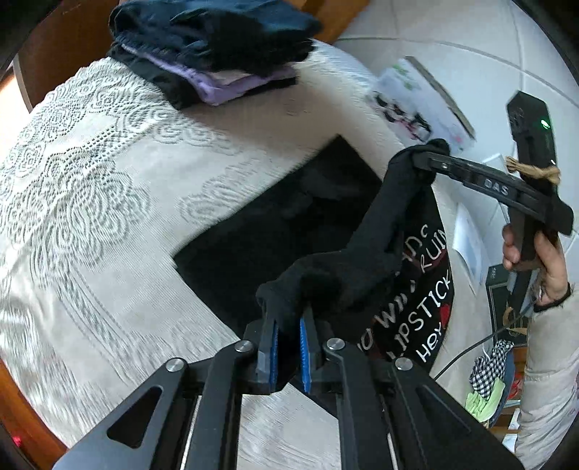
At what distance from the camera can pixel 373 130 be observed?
0.857 feet

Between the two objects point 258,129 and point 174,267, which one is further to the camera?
point 258,129

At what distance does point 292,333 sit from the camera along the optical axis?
86 mm

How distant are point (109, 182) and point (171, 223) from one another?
0.197 ft

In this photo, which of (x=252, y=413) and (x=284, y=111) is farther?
(x=284, y=111)

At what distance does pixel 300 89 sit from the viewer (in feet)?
0.724

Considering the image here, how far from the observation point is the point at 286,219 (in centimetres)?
16.4

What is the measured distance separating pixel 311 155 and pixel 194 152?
0.105m

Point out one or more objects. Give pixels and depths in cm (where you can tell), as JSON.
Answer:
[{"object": "table", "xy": [91, 181]}, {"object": "black shirt", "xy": [290, 235], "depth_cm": 16.1}]

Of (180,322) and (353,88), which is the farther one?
(353,88)

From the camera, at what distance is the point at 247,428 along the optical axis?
110 mm

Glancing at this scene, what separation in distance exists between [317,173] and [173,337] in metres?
0.172

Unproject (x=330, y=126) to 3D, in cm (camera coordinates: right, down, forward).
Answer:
(4.8, -13.3, 22.0)

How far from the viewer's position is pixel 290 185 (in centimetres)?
17.4

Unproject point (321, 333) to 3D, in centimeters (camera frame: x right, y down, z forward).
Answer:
(1.3, 3.3, 7.9)

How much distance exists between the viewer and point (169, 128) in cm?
14.0

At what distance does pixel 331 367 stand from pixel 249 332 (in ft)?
0.122

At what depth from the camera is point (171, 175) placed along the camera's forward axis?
0.134 metres
